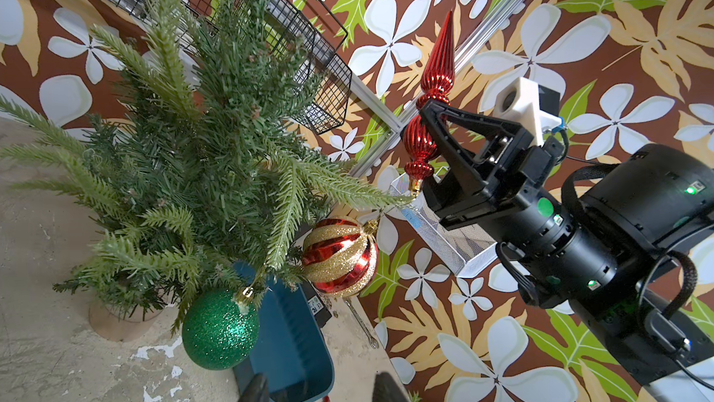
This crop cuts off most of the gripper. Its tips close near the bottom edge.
### How far should I advance the hand so its fingertips are level with the red-and-gold ball located at (x=338, y=258)?
(A) 14.8 cm (B) 23.6 cm (C) 9.3 cm
(A)

### right of the claw: the red-and-gold ball located at (x=338, y=258)?
(A) No (B) Yes
(B)

### Sideways, where's the green glitter ball located at (x=221, y=333) compared to the fingertips?
(A) left by 7.1 cm (B) right by 7.1 cm
(A)

### Quick one: depth of the green glitter ball located at (x=221, y=333)?
(A) 19.9 cm (B) 9.4 cm
(A)

